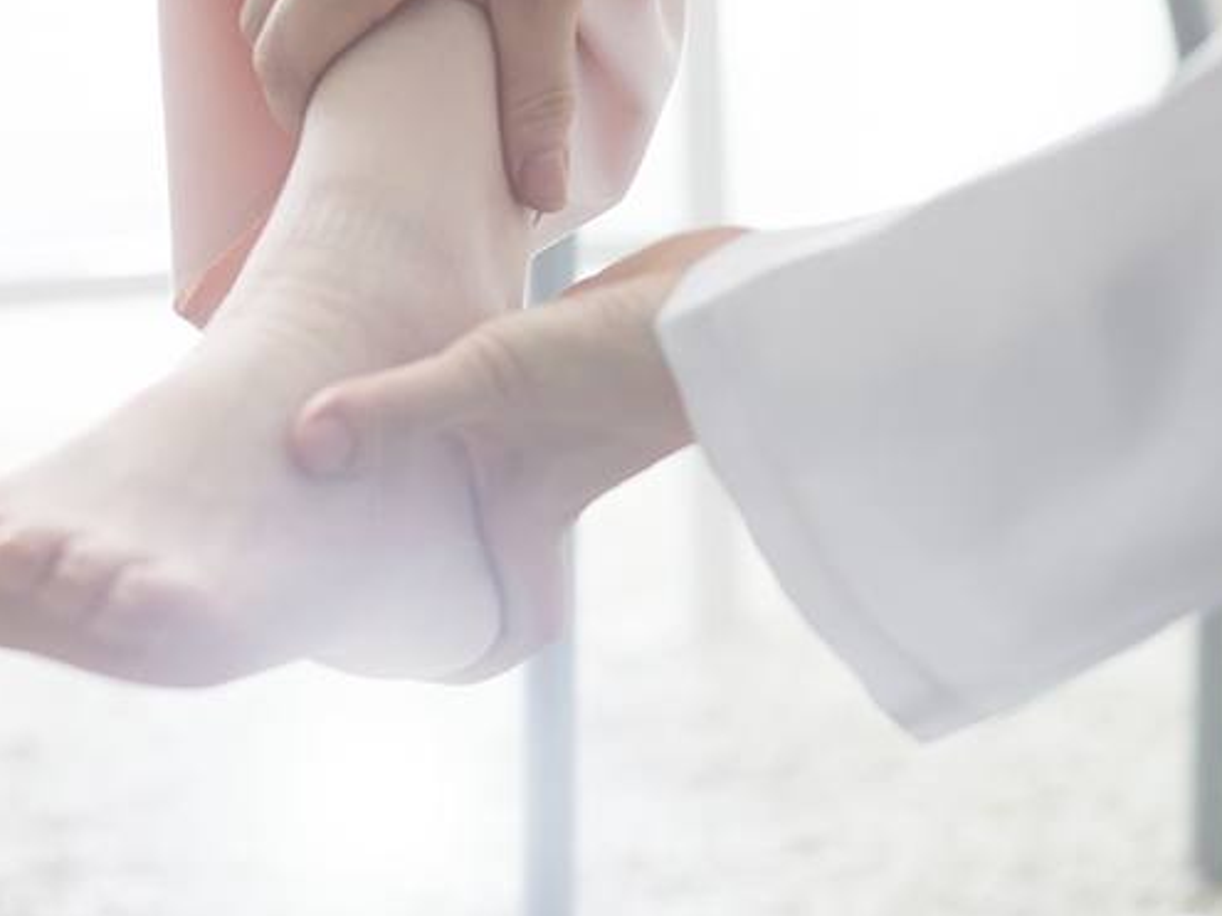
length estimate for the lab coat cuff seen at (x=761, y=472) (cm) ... 15.5
